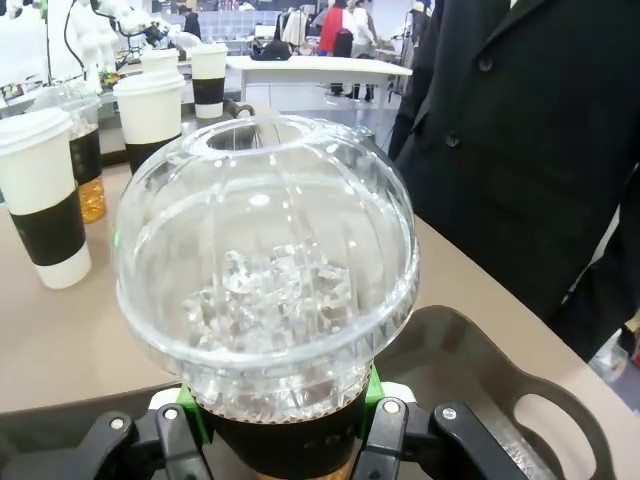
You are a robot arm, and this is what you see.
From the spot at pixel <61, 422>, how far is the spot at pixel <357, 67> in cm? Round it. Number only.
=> 225
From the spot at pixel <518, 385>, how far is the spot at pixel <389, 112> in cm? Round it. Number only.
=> 495
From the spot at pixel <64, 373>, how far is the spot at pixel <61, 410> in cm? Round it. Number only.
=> 6
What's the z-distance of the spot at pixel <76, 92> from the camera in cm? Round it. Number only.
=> 32
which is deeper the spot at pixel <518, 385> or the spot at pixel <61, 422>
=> spot at pixel <518, 385>
